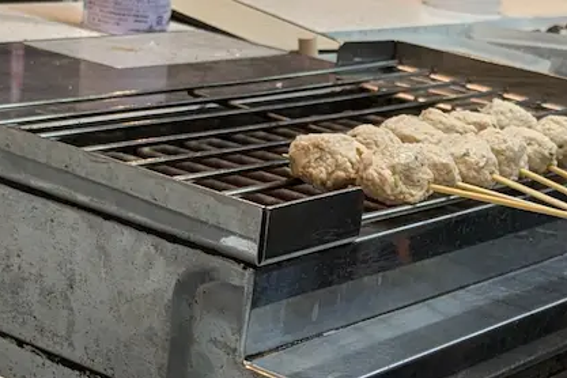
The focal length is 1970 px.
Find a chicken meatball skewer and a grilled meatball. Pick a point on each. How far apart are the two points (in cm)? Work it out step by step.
Chicken meatball skewer: pixel (392, 172), depth ~ 99.1 cm
Grilled meatball: pixel (328, 159), depth ~ 99.2 cm
Gap across the image ~ 3.3 cm
Depth gap = 99.2 - 99.1 = 0.1 cm
Distance = sqrt(gap across the image**2 + depth gap**2) = sqrt(3.3**2 + 0.1**2) = 3.3 cm
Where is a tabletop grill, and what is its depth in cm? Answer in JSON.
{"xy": [278, 114], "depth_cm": 114.3}
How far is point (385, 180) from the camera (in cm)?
98.9
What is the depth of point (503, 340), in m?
0.997
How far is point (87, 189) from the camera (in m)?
0.946
